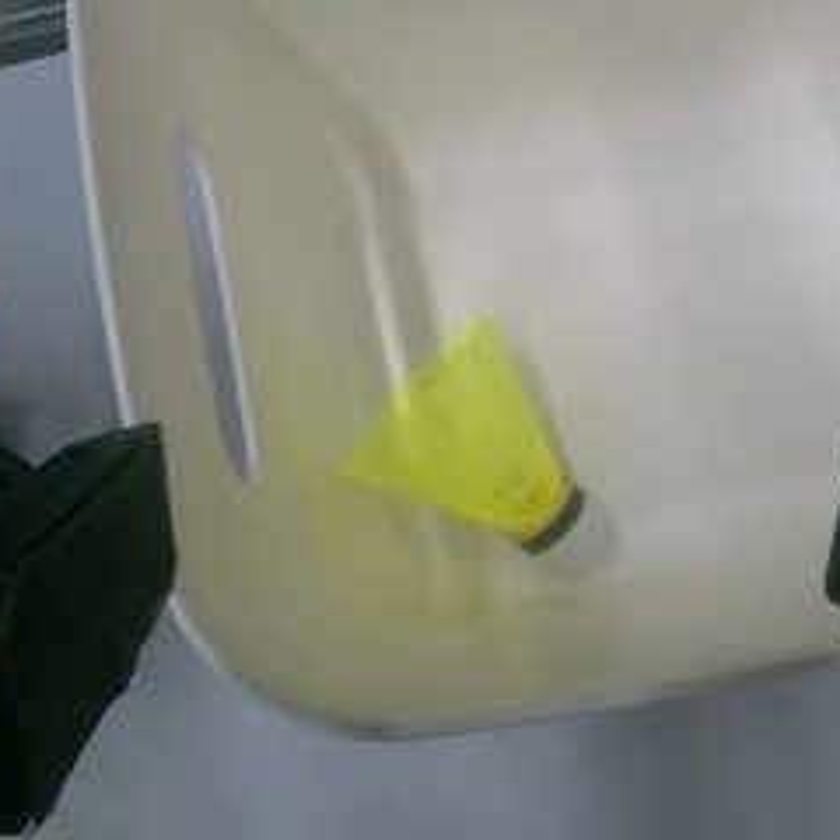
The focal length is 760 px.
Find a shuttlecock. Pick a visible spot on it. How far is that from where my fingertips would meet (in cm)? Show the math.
Where the fingertips would meet: at (482, 463), depth ≈ 11.2 cm
Shuttlecock: at (453, 449), depth ≈ 25.6 cm
Ahead = object depth − fingertip depth = 25.6 − 11.2 = 14.4 cm
Right of the fingertips ≈ 0.2 cm
Down from the fingertips ≈ 0.4 cm
Total distance = √(ahead² + right² + down²) = √(14.4² + 0.2² + 0.4²) = 14.4 cm
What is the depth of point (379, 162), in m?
0.279
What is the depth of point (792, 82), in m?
0.273
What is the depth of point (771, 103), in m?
0.273
